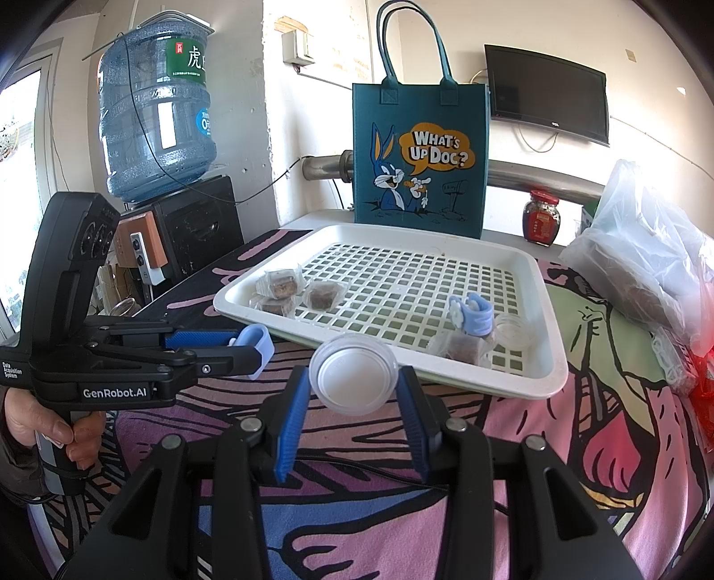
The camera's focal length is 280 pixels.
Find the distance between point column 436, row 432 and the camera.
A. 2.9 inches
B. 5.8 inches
A
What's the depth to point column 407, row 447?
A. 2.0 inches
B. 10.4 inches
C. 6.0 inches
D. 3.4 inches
C
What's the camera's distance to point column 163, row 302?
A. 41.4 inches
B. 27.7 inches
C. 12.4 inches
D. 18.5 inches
C
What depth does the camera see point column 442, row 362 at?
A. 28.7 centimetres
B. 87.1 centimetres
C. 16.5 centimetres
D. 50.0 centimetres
C
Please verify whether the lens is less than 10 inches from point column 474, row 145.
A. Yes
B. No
B
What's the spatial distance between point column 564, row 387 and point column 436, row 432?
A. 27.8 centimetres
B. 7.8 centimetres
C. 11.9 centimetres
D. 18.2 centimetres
D
